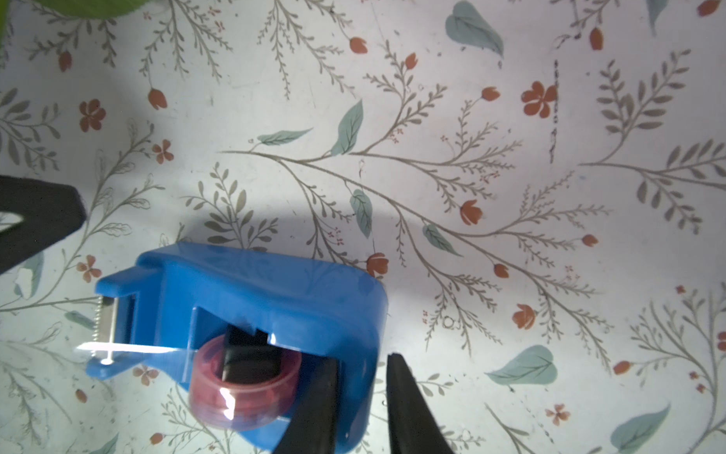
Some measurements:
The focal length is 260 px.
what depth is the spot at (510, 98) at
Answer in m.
About 0.128 meters from the camera.

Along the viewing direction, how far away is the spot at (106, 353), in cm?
The camera is 10.6 centimeters from the spot at (106, 353).

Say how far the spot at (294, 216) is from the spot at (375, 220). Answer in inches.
Best guess: 1.7 inches.

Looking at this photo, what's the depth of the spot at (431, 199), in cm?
About 13.3 centimeters.

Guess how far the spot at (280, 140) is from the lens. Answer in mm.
Maybe 137 millimeters.

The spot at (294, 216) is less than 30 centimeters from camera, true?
yes

